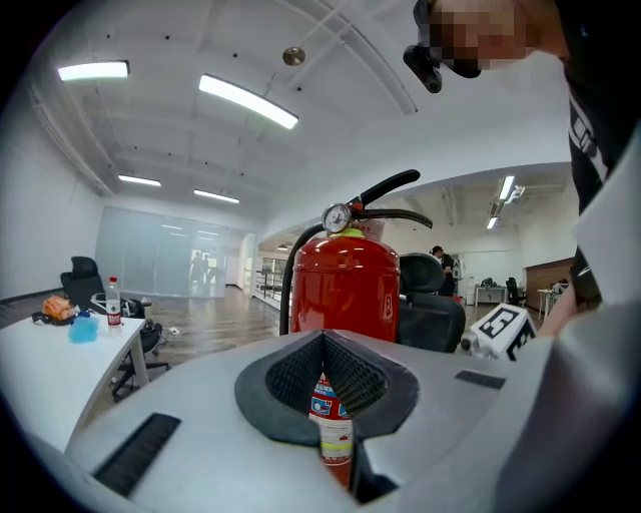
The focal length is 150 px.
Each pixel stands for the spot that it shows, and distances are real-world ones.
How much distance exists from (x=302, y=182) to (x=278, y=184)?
1.30 metres

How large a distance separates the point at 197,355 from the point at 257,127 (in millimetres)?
3880

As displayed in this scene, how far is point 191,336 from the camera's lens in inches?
66.32

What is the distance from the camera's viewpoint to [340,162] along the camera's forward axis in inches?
104.68

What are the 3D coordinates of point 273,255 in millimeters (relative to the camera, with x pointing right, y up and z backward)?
(-1827, -13, -5551)

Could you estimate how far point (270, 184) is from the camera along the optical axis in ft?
14.50

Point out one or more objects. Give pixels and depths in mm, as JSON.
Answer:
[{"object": "extinguisher", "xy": [345, 281], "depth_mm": 140}]

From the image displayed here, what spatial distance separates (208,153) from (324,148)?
9.554 ft

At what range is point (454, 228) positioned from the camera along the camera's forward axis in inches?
204.22

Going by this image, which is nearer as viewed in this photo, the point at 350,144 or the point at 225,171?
the point at 350,144

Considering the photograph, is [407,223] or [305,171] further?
[407,223]

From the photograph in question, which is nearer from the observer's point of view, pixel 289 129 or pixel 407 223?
pixel 289 129

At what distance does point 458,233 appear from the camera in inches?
201.32

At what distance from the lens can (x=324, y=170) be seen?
2.99 metres

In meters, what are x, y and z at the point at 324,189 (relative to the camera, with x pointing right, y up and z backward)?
(0.032, 1.346, -2.945)

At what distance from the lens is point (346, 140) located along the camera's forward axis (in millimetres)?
2571

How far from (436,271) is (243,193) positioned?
18.891ft

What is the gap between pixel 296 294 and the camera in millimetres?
160
